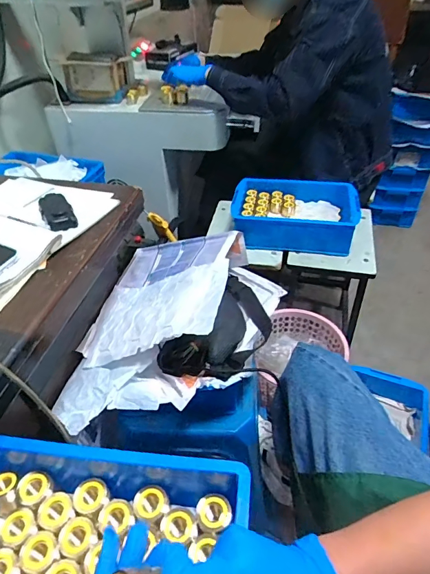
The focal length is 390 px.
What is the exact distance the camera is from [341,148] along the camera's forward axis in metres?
1.225

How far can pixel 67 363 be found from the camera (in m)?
0.703

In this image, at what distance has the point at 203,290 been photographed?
68.7 cm

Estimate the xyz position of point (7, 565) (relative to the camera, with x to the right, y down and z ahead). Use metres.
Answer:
(-0.234, 0.313, 0.443)

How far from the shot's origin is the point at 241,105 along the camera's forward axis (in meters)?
1.087

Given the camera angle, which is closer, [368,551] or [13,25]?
[368,551]

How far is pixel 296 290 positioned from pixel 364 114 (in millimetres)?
665

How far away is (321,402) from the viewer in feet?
1.855

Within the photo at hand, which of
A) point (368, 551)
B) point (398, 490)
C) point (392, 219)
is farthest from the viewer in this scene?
point (392, 219)

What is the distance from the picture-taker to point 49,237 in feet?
2.080

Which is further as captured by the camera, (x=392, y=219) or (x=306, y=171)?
(x=392, y=219)

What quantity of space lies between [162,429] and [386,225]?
1.522 meters

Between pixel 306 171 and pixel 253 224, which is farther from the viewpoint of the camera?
pixel 306 171

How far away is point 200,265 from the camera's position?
0.769 meters

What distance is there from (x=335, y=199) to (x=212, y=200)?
1.557 ft

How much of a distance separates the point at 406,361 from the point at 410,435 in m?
0.279

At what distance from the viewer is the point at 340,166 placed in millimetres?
1297

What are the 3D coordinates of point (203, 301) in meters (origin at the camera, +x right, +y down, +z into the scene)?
(-0.019, 0.023, 0.656)

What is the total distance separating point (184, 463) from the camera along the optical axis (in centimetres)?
44.6

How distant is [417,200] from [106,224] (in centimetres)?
156.2

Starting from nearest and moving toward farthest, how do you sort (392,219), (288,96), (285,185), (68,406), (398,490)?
(398,490) → (68,406) → (288,96) → (285,185) → (392,219)

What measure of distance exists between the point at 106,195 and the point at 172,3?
2.432 feet

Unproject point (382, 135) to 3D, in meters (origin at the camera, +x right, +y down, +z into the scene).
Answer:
(0.613, -0.555, 1.430)
